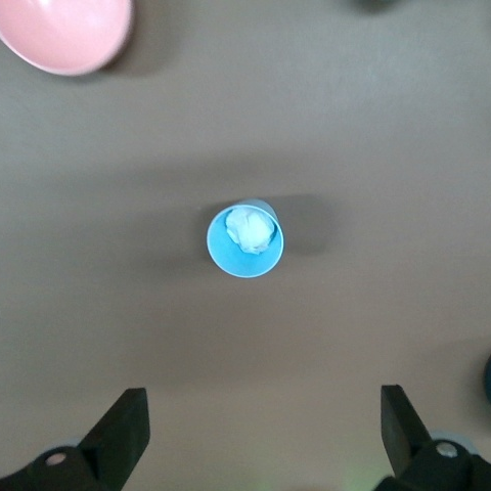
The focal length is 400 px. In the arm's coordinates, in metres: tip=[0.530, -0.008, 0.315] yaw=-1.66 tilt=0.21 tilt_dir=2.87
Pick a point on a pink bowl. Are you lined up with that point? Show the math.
Pink bowl: at (62, 36)
Going straight down, the gripper lands at: (290, 212)
Offset right in the image ≈ -0.230 m
Offset up in the image ≈ 0.187 m
Image right, in the arm's axes = (cos(yaw), sin(yaw)) = (cos(-1.66), sin(-1.66)) = (-0.089, -0.996)
Image up, in the arm's axes = (-sin(yaw), cos(yaw)) = (0.996, -0.089)
Move = offset right · image right + offset up · image up = -0.230 · (-0.089, -0.996) + 0.187 · (0.996, -0.089) = (0.207, 0.212) m
Goal = tip + move = (0.530, -0.008) + (0.207, 0.212) = (0.737, 0.204) m
Length of the move = √(0.207² + 0.212²) = 0.296 m
Lined up (within 0.02 m)? 0.296 ≥ 0.02, so no
